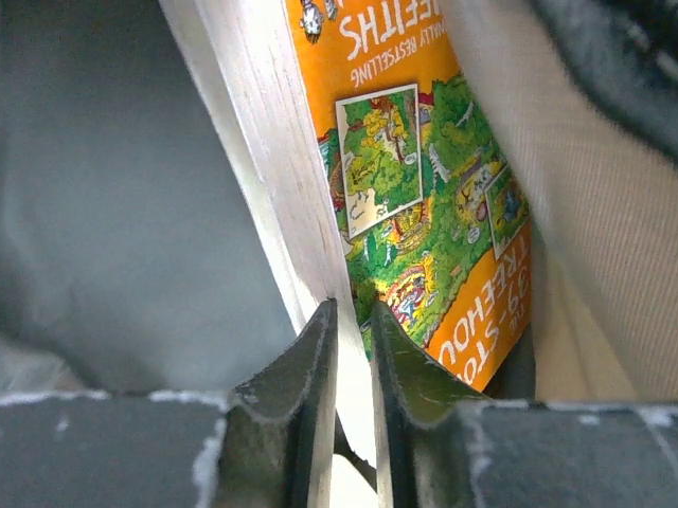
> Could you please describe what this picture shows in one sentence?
Two dark gripper fingers reach towards a brightly illustrated orange and green book, with a pale strip beside it, a dark grey surface on the left and beige material on the right.
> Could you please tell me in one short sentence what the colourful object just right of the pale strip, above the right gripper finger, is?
It is a book with an illustrated cover.
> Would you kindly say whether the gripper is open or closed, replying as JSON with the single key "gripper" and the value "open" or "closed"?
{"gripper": "open"}
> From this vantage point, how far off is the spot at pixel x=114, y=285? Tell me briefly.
About 17.1 centimetres.
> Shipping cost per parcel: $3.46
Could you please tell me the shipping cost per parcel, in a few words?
$3.46 per parcel
